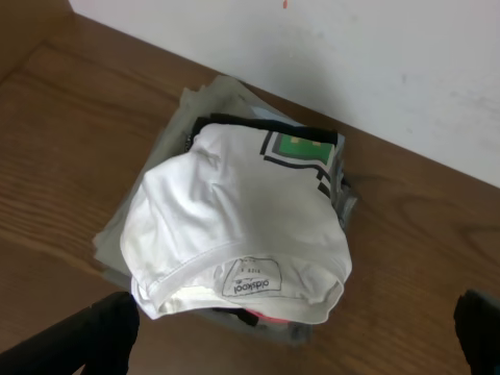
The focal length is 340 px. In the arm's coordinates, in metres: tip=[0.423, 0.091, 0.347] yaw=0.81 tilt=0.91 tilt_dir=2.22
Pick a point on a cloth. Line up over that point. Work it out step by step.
Cloth: pixel (234, 241)
Where the gripper would land: (236, 335)
Gap right in the picture ~ -0.015 m
Gap up in the picture ~ 0.082 m
Picture right, in the arm's axes = (cos(yaw), sin(yaw)) = (cos(0.81), sin(0.81)) = (0.689, 0.724)
Picture up, in the arm's axes = (-sin(yaw), cos(yaw)) = (-0.724, 0.689)
Move = gap right * picture right + gap up * picture up = -0.015 * (0.689, 0.724) + 0.082 * (-0.724, 0.689) = (-0.070, 0.046) m
Goal = tip + move = (0.423, 0.091) + (-0.070, 0.046) = (0.353, 0.137) m
Distance to move = sqrt((-0.070)**2 + 0.046**2) = 0.084 m
Lined up already (within 0.02 m)? 0.084 >= 0.02, so no
